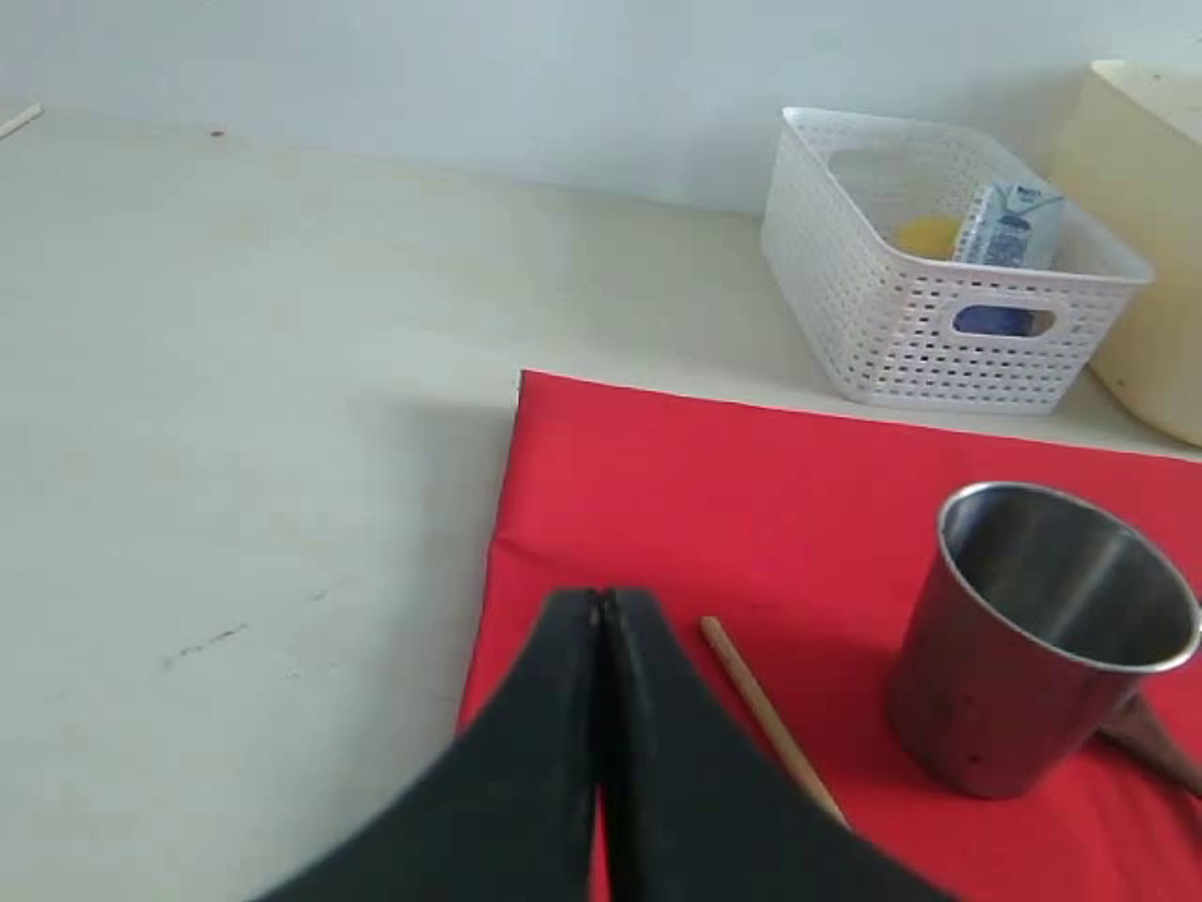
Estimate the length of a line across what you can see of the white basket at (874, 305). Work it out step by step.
True size ≈ 22.0 cm
Edges: (762, 244), (1132, 294)
Size in the image = √((1132 − 762)² + (294 − 244)²) = 373 px
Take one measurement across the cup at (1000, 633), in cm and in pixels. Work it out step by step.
True size ≈ 10.0 cm
Edges: (891, 722), (1130, 528)
Size in the image = √((1130 − 891)² + (722 − 528)²) = 308 px
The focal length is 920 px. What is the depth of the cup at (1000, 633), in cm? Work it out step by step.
Distance from the camera = focal length × true size ÷ size in the image = 920 × 10.0 ÷ 308 = 29.9 cm
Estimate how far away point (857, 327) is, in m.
0.47
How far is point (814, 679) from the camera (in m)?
0.33
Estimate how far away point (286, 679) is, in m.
0.31
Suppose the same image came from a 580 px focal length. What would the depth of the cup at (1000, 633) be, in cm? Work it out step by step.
Distance from the camera = focal length × true size ÷ size in the image = 580 × 10.0 ÷ 308 = 18.8 cm
